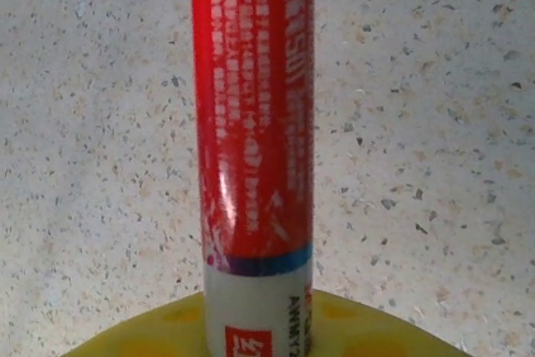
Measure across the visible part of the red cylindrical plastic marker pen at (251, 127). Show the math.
Actual size ≈ 1.4 cm
Edge pixels: (196, 127), (313, 127)
Apparent size = 313 − 196 = 117 px
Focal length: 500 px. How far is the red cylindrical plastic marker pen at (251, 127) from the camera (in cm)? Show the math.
Distance from the camera = focal length × actual size / apparent size = 500 × 1.4 / 117 = 6.0 cm
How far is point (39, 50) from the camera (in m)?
0.26
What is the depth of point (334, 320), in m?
0.08
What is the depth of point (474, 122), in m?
0.14
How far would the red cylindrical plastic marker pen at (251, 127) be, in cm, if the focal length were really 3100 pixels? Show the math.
Distance from the camera = focal length × actual size / apparent size = 3100 × 1.4 / 117 = 37.1 cm
